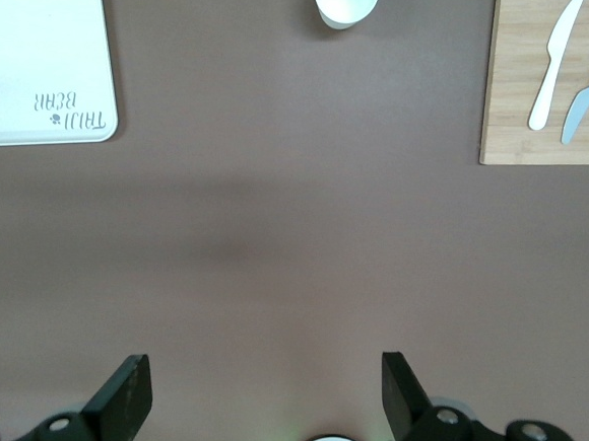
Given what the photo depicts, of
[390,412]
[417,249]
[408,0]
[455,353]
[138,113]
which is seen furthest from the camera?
[455,353]

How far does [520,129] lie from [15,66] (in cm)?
72.4

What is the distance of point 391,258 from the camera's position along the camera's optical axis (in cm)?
61.2

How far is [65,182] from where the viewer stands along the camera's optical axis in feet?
1.956

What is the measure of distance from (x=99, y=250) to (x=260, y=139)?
31.4 cm

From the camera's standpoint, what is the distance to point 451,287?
0.621 meters

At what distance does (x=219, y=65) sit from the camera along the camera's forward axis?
0.552 meters

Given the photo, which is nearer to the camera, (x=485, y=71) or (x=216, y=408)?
(x=485, y=71)

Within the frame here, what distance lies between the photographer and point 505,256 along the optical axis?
607 mm

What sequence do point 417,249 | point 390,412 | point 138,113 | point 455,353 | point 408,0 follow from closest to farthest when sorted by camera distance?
1. point 390,412
2. point 408,0
3. point 138,113
4. point 417,249
5. point 455,353

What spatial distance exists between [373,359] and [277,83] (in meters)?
0.464

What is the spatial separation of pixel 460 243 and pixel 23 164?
679mm

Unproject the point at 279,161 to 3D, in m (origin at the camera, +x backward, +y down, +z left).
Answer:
(-0.581, -0.087, 0.022)

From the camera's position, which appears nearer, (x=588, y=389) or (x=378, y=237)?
(x=378, y=237)

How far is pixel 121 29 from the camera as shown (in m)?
0.542

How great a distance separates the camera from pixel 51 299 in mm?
643

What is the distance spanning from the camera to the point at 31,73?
556mm

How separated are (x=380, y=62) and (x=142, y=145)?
1.195ft

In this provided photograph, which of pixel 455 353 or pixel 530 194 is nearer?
pixel 530 194

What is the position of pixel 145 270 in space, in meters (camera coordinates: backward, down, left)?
(-0.627, 0.080, 0.238)

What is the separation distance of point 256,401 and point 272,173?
39.8 cm

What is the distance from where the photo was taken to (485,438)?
0.337 ft

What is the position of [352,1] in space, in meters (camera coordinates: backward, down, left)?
(-0.505, -0.285, -0.076)
